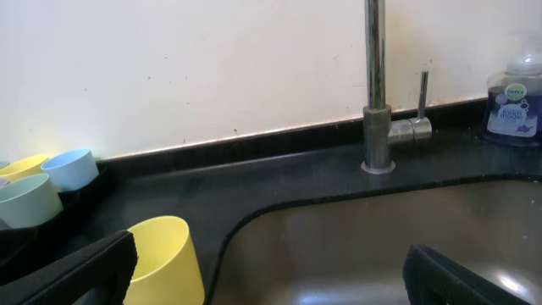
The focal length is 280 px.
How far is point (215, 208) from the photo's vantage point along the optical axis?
16.10 inches

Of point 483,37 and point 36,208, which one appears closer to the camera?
point 36,208

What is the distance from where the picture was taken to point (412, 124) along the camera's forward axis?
0.399 metres

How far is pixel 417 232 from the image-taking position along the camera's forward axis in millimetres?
396

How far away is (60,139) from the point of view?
528mm

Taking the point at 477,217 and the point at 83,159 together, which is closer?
the point at 477,217

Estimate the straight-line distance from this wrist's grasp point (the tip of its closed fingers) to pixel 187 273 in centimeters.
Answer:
16.5

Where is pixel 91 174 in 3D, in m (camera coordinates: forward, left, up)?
(0.493, 0.319, -0.035)

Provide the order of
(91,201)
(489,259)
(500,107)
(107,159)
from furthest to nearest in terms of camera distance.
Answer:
(107,159) > (91,201) > (500,107) > (489,259)

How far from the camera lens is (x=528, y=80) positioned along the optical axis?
1.339 feet

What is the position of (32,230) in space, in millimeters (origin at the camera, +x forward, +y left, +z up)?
(372, 320, -102)

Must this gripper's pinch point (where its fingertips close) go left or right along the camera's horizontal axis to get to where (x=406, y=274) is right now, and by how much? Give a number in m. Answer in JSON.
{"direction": "right", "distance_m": 0.048}

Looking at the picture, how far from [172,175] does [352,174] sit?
32.6 cm

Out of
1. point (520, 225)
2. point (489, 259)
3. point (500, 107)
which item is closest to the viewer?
point (520, 225)

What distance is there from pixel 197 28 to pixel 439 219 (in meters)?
0.462

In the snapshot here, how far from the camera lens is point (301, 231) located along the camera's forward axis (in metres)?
0.398

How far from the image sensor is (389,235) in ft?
1.307

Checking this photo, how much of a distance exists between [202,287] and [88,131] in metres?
0.413

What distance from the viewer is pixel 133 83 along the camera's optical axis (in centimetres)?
48.0

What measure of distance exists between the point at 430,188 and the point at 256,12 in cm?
36.2

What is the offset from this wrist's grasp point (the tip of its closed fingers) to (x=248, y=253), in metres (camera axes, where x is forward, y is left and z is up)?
(0.273, 0.029, -0.097)

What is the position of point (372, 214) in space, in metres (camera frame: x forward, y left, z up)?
(0.387, -0.143, -0.083)

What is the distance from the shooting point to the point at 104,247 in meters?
0.083

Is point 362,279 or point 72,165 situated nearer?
point 362,279

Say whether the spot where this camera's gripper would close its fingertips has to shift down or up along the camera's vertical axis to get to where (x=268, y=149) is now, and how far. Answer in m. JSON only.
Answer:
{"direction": "up", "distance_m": 0.045}

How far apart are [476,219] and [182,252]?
15.60 inches

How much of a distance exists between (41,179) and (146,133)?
6.77 inches
